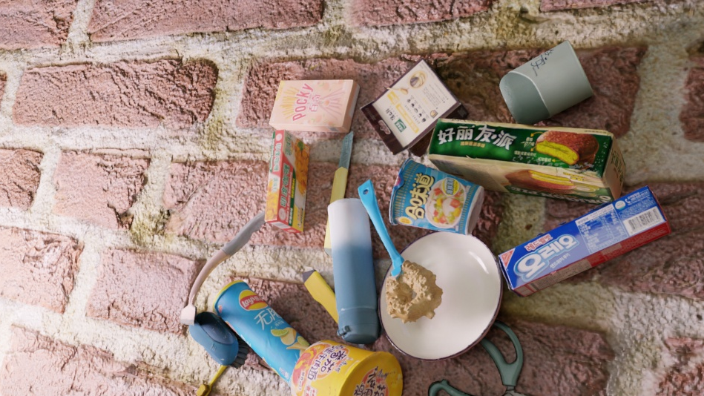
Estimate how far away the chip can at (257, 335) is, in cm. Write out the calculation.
Edge pixels: (220, 290), (296, 362)
Actual size across the view ≈ 16.5 cm
Size in pixels = √((296 − 220)² + (362 − 290)²) = 105 px
Focal length ≈ 680 px
Distance = focal length × actual size / size in pixels = 680 × 16.5 / 105 = 106.9 cm
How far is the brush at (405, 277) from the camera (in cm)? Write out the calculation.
Edge pixels: (371, 181), (404, 323)
Actual size across the view ≈ 21.0 cm
Size in pixels = √((404 − 371)² + (323 − 181)²) = 146 px
Distance = focal length × actual size / size in pixels = 680 × 21.0 / 146 = 97.8 cm
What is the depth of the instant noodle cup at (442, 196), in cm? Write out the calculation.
Edge pixels: (392, 188), (478, 219)
Actual size across the view ≈ 12.6 cm
Size in pixels = √((478 − 392)² + (219 − 188)²) = 91 px
Distance = focal length × actual size / size in pixels = 680 × 12.6 / 91 = 94.2 cm
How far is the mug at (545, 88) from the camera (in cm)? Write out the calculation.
Edge pixels: (506, 104), (582, 66)
Actual size across the view ≈ 11.8 cm
Size in pixels = √((582 − 506)² + (104 − 66)²) = 85 px
Distance = focal length × actual size / size in pixels = 680 × 11.8 / 85 = 94.4 cm
